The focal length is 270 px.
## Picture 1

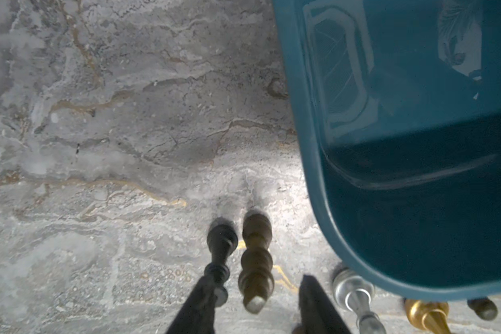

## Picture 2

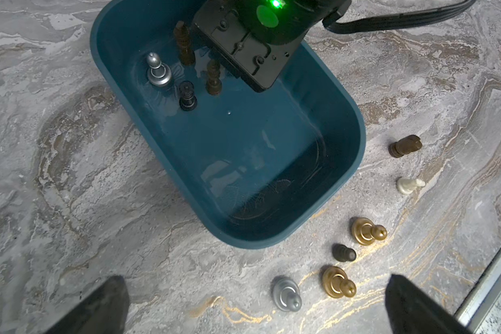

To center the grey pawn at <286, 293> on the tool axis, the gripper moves 23 millimetres right and 130 millimetres down.
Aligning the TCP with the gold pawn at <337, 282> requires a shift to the right.
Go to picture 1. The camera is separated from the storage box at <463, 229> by 116 millimetres.
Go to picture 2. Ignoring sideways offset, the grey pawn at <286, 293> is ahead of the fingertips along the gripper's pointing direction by 91 millimetres.
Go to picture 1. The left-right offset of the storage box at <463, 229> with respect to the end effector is 87 millimetres right.
